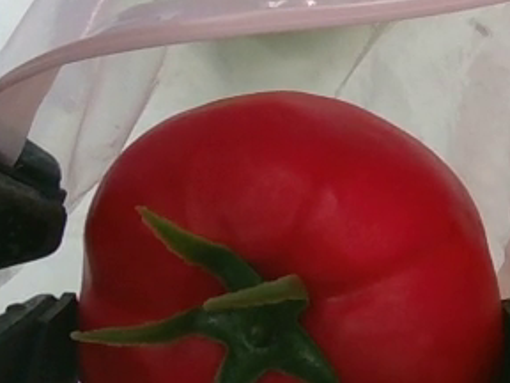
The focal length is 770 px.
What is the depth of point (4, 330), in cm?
11.8
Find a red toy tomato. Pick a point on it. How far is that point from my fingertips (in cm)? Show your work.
Where the fingertips would meet: pixel (285, 313), depth ≈ 14.9 cm
Red toy tomato: pixel (287, 247), depth ≈ 11.2 cm
Ahead = object depth - fingertip depth = 11.2 - 14.9 = -3.7 cm
Right of the fingertips ≈ 0.1 cm
Down from the fingertips ≈ -1.4 cm
Distance = √(ahead² + right² + down²) = √((-3.7)² + 0.1² + (-1.4)²) = 4.0 cm
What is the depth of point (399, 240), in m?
0.114
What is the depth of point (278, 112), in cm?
12.2
